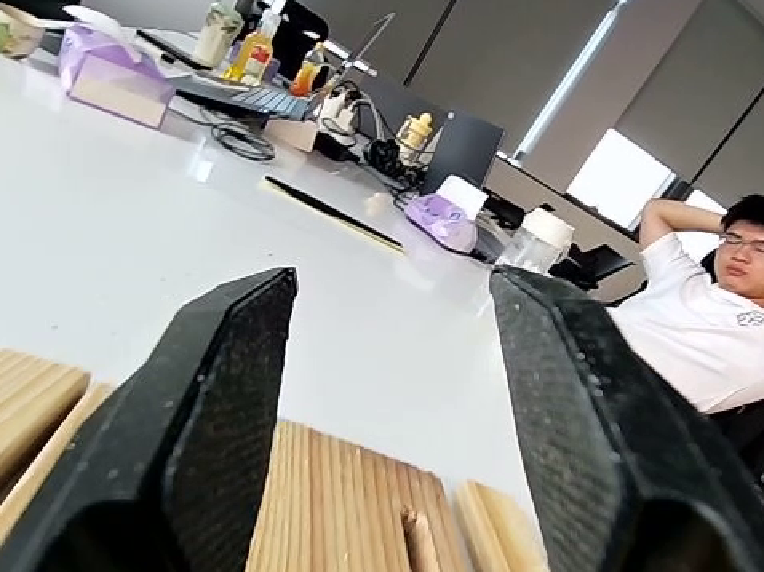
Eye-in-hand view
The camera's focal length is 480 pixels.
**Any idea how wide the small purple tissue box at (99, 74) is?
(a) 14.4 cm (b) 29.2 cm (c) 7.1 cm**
c

